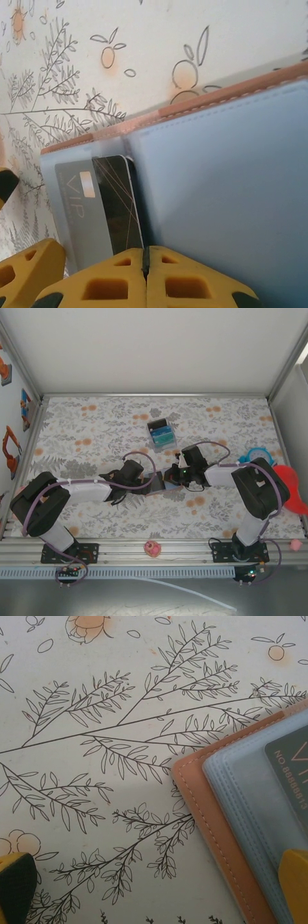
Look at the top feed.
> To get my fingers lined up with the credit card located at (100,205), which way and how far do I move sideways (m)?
It comes to 0.018 m left.
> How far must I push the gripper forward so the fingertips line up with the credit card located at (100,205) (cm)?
About 2.2 cm.
